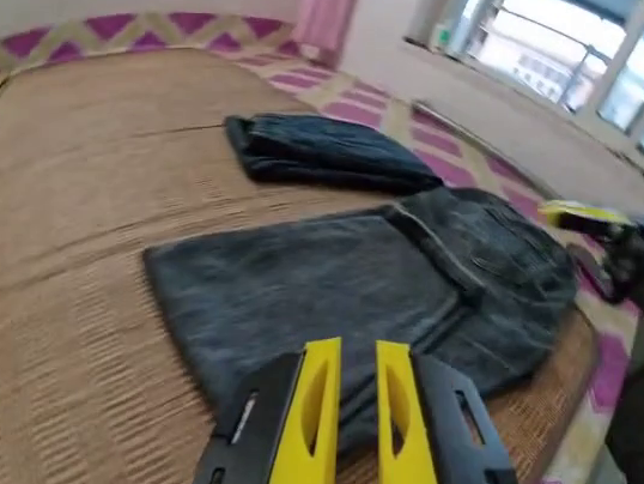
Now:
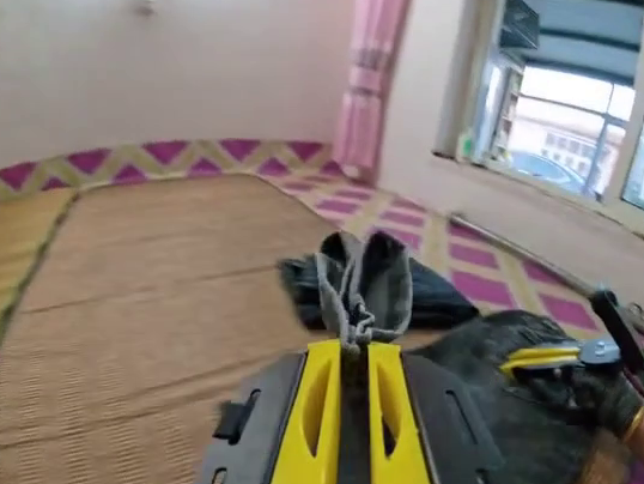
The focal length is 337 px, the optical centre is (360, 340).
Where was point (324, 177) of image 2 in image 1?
[281, 56]
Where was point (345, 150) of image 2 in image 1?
[307, 28]
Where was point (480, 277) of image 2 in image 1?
[443, 160]
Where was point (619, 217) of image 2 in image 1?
[592, 131]
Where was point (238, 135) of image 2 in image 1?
[191, 9]
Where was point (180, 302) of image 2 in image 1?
[108, 159]
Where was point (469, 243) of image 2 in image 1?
[432, 130]
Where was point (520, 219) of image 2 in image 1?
[490, 116]
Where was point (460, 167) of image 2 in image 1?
[432, 56]
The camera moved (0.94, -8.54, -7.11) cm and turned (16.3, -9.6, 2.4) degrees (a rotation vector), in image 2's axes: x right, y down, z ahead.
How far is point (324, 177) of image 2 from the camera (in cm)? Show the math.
In image 1: (281, 56)
Lens distortion: too large to triangulate
Depth by eye ≈ 225.8 cm
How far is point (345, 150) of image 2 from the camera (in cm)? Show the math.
In image 1: (307, 28)
Lens distortion: too large to triangulate
Depth by eye ≈ 213.8 cm
